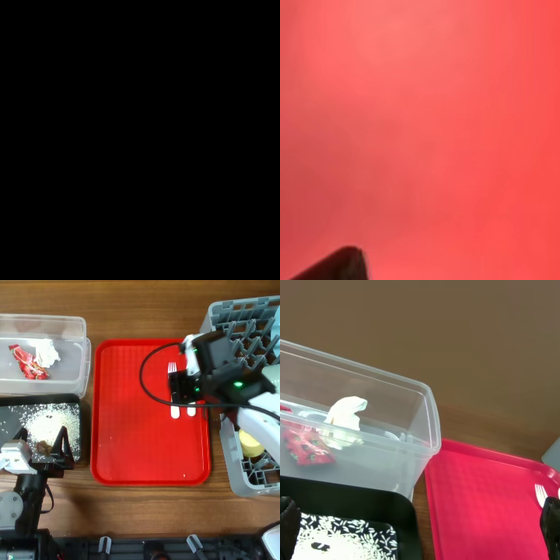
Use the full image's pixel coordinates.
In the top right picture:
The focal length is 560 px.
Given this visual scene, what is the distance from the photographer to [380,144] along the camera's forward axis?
26.7cm

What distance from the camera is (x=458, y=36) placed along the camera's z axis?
9.92 inches

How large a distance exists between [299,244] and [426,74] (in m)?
0.10

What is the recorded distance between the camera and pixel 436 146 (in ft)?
0.84

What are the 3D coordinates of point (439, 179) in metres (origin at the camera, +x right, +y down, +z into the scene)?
(0.010, 0.018, 0.255)

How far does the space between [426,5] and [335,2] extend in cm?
4.7

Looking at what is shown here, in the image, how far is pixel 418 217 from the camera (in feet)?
0.85

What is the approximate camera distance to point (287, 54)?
0.950 ft

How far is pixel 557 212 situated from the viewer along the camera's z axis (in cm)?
23.3

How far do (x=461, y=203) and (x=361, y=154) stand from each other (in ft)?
0.17

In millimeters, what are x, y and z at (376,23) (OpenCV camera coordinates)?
(-19, -55, 269)

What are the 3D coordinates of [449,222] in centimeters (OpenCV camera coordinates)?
(1.4, 3.6, 25.3)

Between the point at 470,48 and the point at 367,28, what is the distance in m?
0.05

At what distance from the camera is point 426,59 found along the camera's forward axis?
0.848 ft

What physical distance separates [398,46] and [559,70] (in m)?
0.08

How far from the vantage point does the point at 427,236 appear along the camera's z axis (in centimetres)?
25.7

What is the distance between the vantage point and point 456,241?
252 mm
